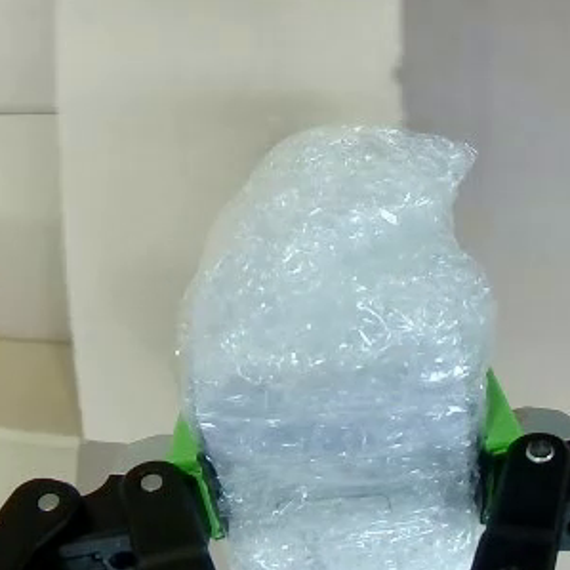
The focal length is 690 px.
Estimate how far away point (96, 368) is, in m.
0.248
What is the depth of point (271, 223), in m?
0.115
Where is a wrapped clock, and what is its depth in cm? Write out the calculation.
Position in the image: (342, 313)
Edges: (182, 369), (487, 369)
Apparent size = 487 - 182 = 305 px
Physical size ≈ 5.0 cm
Distance from the camera = focal length · physical size / apparent size = 690 · 5.0 / 305 = 11.3 cm
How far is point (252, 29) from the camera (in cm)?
22.7
